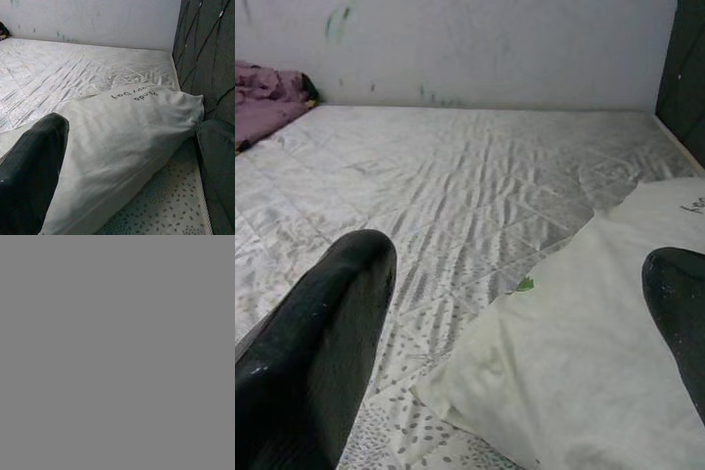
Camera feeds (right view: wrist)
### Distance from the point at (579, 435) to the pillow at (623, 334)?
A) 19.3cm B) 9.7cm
B)

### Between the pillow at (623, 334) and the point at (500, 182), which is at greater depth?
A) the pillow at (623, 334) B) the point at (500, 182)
B)

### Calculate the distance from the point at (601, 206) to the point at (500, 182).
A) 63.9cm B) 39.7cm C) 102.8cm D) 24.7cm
D)

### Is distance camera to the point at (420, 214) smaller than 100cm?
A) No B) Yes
B)

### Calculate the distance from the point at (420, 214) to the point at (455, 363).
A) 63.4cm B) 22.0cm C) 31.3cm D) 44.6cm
D)

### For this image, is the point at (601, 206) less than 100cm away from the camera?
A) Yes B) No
A)

